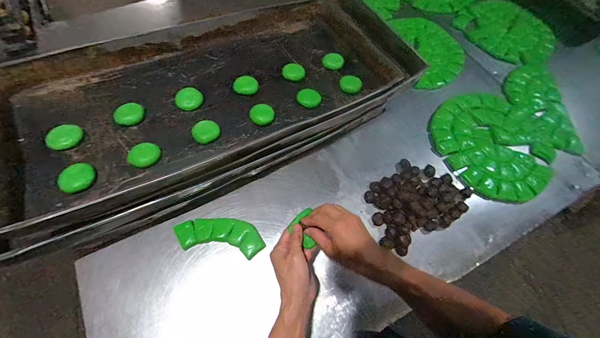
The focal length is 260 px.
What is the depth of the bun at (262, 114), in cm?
57.6
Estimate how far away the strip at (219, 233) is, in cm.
55.9
